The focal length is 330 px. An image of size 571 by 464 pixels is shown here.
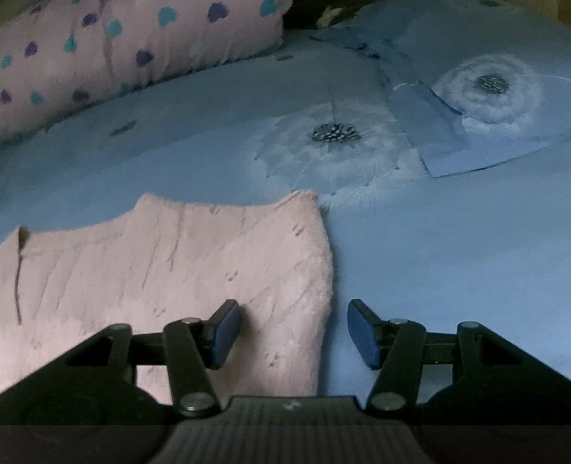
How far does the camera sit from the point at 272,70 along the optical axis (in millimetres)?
550

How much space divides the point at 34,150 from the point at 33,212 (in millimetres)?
348

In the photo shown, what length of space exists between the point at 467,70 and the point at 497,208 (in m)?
0.187

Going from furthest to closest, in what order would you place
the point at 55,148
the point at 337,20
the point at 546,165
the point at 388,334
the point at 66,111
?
1. the point at 337,20
2. the point at 66,111
3. the point at 55,148
4. the point at 546,165
5. the point at 388,334

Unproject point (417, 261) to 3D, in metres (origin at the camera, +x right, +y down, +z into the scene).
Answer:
(0.076, 0.017, 0.178)

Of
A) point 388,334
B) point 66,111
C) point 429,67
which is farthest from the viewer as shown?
point 66,111

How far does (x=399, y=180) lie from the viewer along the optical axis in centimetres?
23.5

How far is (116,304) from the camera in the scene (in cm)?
18.8

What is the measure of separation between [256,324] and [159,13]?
2.148ft

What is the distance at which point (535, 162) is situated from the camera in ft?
0.713

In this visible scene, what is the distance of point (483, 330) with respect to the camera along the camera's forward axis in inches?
3.12

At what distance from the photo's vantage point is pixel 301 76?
487 millimetres

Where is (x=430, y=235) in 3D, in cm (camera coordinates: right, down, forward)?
(9.0, 0.2, 19.0)

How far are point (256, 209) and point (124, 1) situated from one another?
0.633 meters

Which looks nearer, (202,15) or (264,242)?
(264,242)

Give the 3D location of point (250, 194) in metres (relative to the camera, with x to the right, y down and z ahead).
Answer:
(-0.027, -0.030, 0.255)

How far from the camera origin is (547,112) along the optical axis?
0.746 ft

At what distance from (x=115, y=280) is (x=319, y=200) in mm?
156

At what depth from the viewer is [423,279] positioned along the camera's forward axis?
0.551 ft

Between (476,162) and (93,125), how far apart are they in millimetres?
644

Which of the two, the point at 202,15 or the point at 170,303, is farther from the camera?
the point at 202,15

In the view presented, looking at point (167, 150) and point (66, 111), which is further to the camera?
point (66, 111)

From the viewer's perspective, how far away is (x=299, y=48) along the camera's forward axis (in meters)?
0.664
